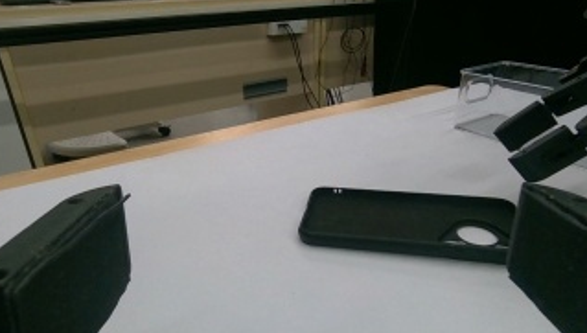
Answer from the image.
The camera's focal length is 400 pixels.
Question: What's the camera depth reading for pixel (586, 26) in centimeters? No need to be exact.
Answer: 96 cm.

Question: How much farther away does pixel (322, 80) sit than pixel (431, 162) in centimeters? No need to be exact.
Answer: 141 cm.

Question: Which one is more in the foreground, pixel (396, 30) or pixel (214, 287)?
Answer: Pixel (214, 287).

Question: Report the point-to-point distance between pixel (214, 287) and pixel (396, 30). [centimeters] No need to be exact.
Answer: 146 cm.

